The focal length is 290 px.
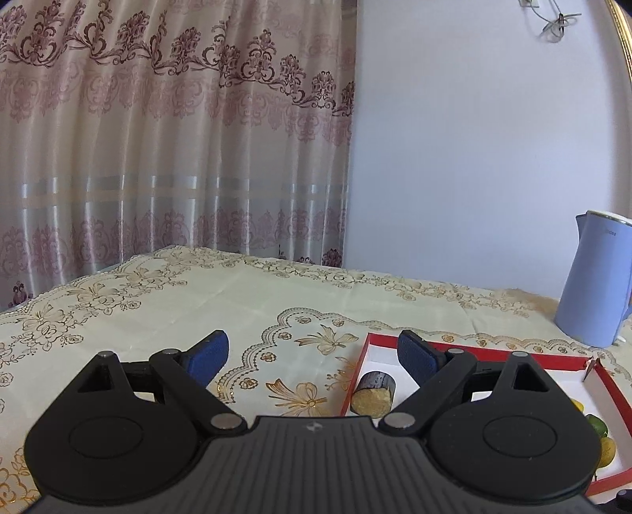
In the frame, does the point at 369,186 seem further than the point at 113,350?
Yes

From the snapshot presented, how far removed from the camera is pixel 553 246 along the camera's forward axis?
32.50 inches

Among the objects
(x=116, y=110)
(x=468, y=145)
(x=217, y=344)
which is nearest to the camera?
(x=217, y=344)

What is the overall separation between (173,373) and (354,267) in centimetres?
130.7

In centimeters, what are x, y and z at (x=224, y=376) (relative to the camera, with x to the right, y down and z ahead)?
(-8.8, 11.3, 26.7)

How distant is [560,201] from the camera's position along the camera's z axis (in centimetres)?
77.3

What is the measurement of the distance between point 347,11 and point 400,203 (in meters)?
1.001

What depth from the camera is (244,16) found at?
0.762 meters

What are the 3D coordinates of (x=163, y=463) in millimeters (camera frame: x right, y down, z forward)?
(-29, 39, 42)

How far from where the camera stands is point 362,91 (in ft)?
3.853

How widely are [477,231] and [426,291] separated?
2.122 ft

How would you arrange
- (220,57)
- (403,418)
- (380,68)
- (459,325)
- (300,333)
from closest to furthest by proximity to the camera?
1. (403,418)
2. (300,333)
3. (459,325)
4. (220,57)
5. (380,68)

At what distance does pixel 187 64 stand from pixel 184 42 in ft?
0.310

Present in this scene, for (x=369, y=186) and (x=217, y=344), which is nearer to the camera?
(x=217, y=344)

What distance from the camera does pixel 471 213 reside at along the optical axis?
1011 mm

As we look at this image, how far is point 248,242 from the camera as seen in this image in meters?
0.988

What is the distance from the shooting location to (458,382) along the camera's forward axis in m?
0.074

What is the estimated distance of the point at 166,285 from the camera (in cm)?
46.7

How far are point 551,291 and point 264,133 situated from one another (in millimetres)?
1216

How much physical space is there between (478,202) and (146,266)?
1.095 metres

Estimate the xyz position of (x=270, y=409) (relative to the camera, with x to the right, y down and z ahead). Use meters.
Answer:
(-0.037, 0.127, 0.231)

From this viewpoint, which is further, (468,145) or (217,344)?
(468,145)

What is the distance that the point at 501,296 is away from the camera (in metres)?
0.545
